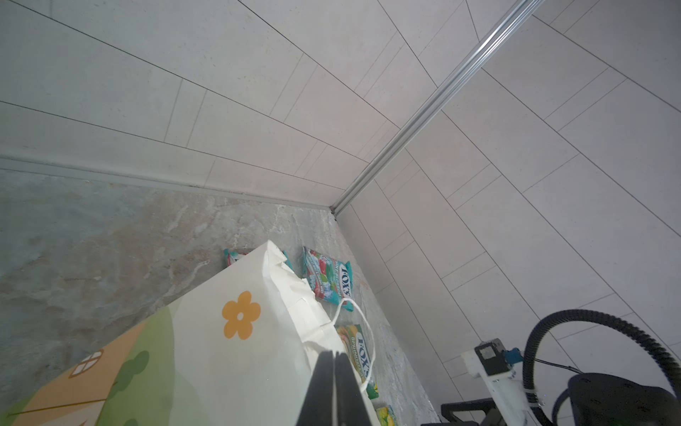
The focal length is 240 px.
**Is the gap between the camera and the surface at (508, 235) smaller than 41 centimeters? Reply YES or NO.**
NO

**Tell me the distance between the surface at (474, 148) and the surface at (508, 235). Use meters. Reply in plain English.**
Measured point to point, the surface at (474, 148) and the surface at (508, 235) are 0.224 meters apart.

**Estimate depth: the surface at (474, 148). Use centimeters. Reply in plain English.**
The distance from the camera to the surface at (474, 148) is 62.5 centimeters.

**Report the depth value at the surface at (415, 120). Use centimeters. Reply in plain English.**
Seen from the camera, the surface at (415, 120) lies at a depth of 70.3 centimeters.

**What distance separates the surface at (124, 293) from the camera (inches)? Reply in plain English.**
The distance from the camera to the surface at (124, 293) is 13.0 inches.

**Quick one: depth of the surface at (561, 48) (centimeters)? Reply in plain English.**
Relative to the camera, the surface at (561, 48) sits at a depth of 52.1 centimeters.

